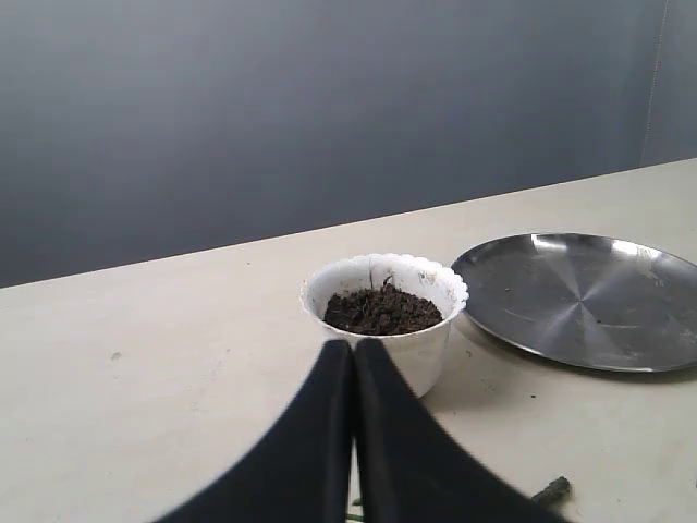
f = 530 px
Q1. The spot at pixel column 534, row 469 is how far from the camera? Roughly is fine. Reply in plain English.
A1. From the viewpoint of this photo, the spot at pixel column 534, row 469 is 36 centimetres away.

Q2. Hey, which is nearer the camera, the plate @ column 583, row 300 or the spot at pixel column 569, row 498? Reply in plain English.
A2. Weighing the plate @ column 583, row 300 against the spot at pixel column 569, row 498 for camera distance, the nearer is the spot at pixel column 569, row 498.

Q3. Find a pot and give the pixel.
A3. column 384, row 316

